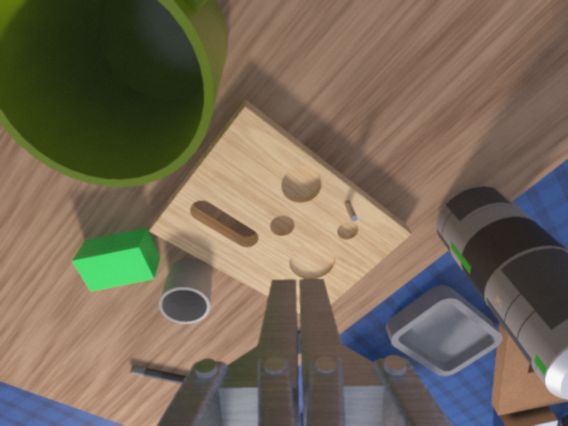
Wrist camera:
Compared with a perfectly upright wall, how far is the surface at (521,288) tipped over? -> 0 deg
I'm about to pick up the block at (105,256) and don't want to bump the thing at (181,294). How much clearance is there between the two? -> 9 millimeters
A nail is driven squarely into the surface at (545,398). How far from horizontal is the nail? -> 90 deg
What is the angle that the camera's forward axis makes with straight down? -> 32 deg
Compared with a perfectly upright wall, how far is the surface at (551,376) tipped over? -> 44 deg
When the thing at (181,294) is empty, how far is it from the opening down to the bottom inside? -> 28 millimeters
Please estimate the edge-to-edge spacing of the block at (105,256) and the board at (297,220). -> 8 millimeters
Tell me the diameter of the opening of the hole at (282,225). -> 17 millimeters
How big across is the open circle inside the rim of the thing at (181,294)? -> 31 millimeters
